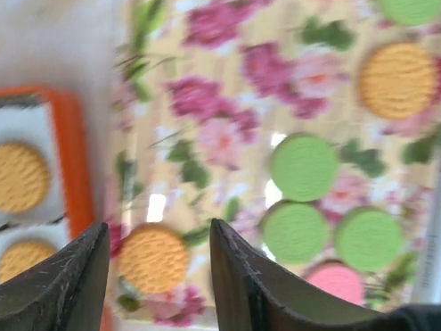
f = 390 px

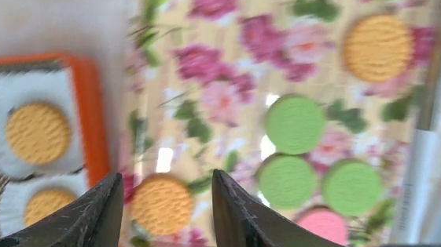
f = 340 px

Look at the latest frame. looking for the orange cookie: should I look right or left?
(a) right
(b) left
(a)
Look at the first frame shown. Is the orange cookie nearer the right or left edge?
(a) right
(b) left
(a)
